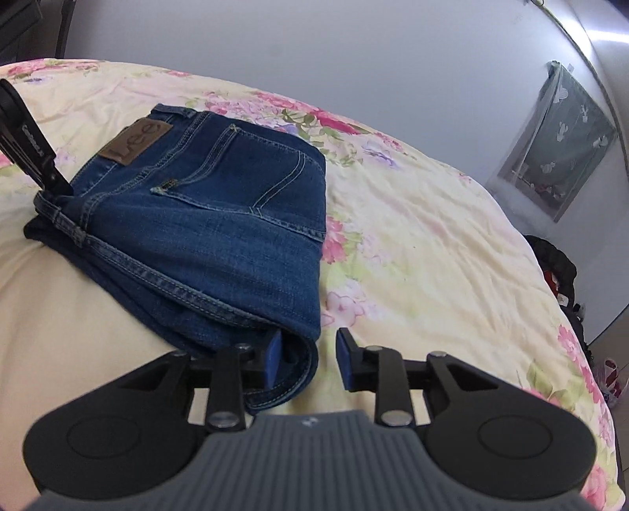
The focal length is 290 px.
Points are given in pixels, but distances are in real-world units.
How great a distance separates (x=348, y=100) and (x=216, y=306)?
5.704ft

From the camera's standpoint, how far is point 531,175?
1647 mm

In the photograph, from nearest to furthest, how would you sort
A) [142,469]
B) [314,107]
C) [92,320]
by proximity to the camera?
[142,469] < [92,320] < [314,107]

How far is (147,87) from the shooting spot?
452 mm

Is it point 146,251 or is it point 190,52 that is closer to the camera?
point 146,251

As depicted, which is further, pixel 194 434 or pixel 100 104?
pixel 100 104

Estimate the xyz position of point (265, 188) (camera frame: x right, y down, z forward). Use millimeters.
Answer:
(-42, -69, 264)

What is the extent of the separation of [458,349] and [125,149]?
1.226 feet

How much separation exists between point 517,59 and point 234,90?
1842 mm

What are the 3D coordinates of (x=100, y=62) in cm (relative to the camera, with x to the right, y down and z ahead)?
(-64.1, -61.5, 55.8)

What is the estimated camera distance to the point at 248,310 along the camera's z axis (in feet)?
0.513

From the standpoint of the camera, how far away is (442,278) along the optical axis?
315 millimetres

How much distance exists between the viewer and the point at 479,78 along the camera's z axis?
52.06 inches

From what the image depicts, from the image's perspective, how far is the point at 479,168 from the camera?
170.4 cm

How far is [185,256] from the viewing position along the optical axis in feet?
0.537

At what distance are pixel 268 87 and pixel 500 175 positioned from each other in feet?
5.468

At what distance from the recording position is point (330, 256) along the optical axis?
27.0cm

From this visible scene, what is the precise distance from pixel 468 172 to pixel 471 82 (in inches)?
24.70

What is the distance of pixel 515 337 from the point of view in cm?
28.2

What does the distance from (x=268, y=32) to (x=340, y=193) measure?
1626mm

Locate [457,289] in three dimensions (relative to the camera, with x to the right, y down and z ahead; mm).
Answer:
(170, 30, 311)

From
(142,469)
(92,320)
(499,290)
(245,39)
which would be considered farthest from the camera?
(245,39)

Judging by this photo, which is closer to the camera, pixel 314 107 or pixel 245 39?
pixel 314 107
